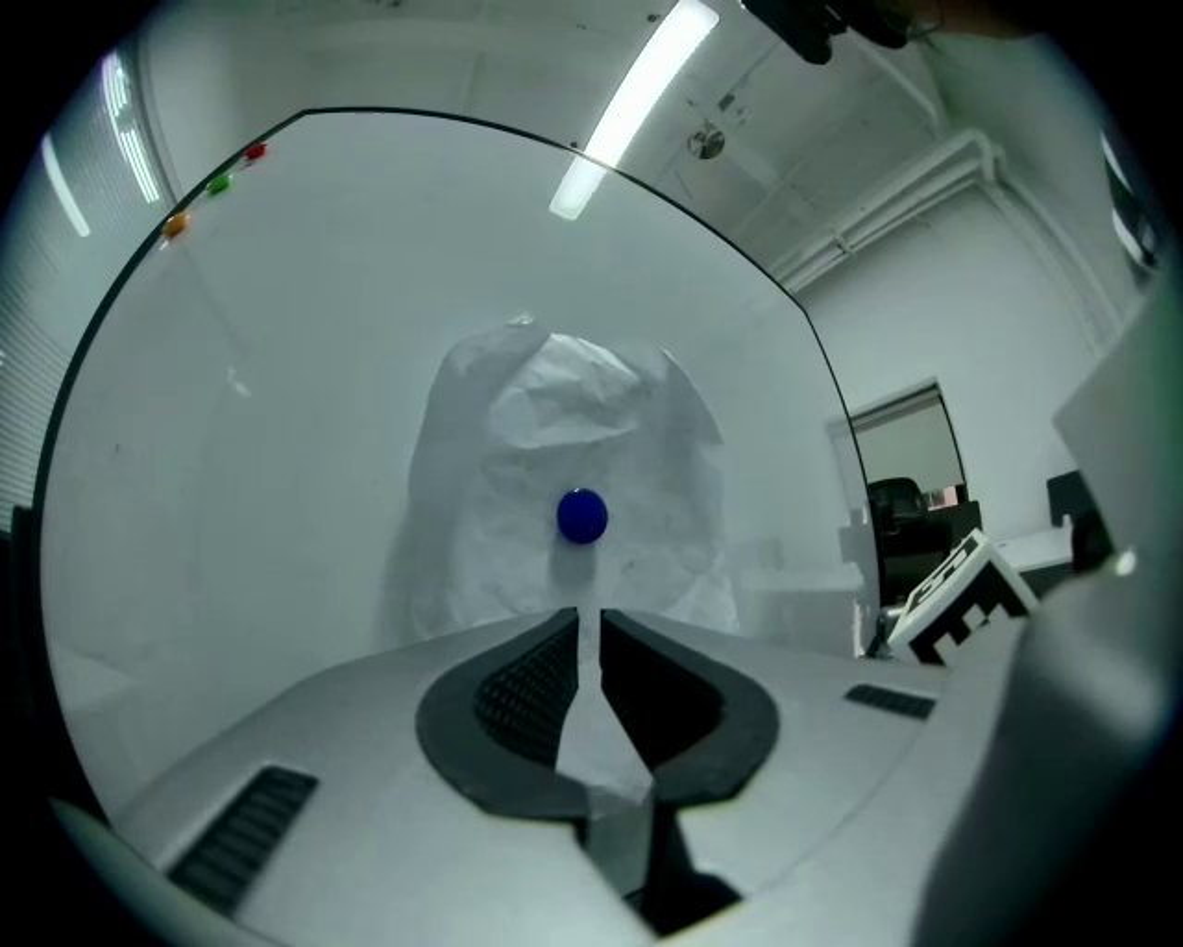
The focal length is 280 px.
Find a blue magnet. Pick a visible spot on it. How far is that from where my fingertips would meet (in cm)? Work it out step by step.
Where the fingertips would meet: at (611, 601), depth ≈ 11.0 cm
Blue magnet: at (581, 515), depth ≈ 14.6 cm
Forward = object depth - fingertip depth = 14.6 - 11.0 = 3.6 cm
Right of the fingertips ≈ -1.4 cm
Down from the fingertips ≈ -3.1 cm
Total distance = √(forward² + right² + down²) = √(3.6² + (-1.4)² + (-3.1)²) = 5.0 cm
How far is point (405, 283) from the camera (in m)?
0.137
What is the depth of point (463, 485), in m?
0.128
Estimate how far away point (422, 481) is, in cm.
12.0
